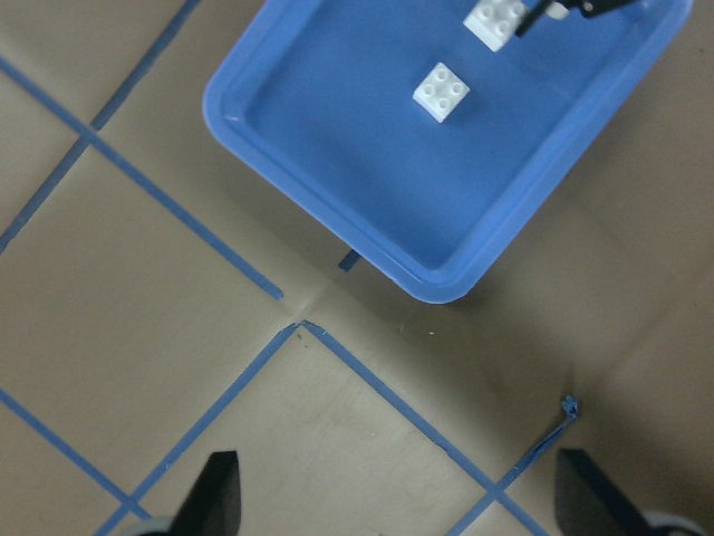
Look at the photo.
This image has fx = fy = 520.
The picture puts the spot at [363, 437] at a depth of 48 centimetres.
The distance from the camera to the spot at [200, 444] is 48 centimetres.
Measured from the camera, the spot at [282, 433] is 48 centimetres away.
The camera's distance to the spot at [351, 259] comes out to 46 centimetres.
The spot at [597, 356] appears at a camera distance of 46 centimetres.
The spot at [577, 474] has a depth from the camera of 13 centimetres.
